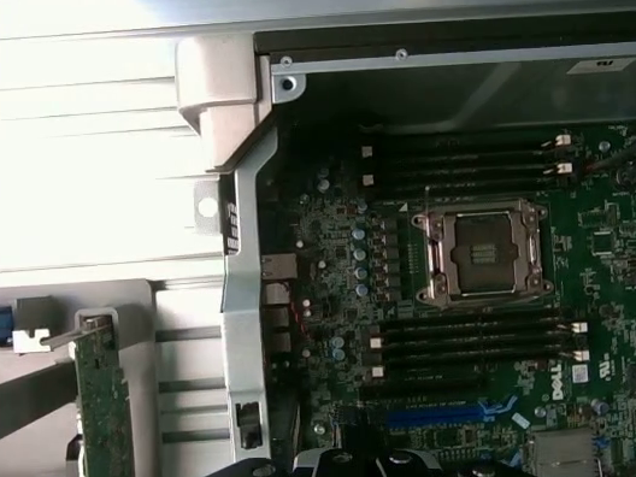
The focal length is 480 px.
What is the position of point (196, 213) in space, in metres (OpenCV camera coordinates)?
(-0.055, -0.011, 0.219)

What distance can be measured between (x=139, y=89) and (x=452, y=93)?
0.241 metres

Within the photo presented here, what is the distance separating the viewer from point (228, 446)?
361mm

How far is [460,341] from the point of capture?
345 millimetres

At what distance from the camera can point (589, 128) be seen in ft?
1.168

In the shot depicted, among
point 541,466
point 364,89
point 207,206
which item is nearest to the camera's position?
point 207,206

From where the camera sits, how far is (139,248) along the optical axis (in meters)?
0.372

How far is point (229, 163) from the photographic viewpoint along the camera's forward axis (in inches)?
8.35

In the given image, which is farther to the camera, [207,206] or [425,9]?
[425,9]

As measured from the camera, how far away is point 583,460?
33.3 centimetres

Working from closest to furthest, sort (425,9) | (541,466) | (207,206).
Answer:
1. (207,206)
2. (541,466)
3. (425,9)

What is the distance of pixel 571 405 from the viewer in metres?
0.344

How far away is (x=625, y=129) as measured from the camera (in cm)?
35.7

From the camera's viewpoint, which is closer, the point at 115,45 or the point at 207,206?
the point at 207,206

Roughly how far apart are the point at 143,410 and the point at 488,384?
0.262 meters

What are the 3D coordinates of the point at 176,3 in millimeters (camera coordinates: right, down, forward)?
(-111, -184, 381)

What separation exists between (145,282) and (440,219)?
9.02 inches

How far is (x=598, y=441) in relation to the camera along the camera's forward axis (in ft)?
1.110

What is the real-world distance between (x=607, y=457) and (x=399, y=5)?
1.245 feet

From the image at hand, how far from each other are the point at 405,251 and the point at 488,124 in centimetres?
11.0

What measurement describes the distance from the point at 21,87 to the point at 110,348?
22.3 centimetres

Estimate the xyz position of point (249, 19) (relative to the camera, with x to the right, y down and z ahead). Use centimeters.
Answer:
(-5.3, -17.0, 37.8)

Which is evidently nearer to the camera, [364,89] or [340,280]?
[364,89]
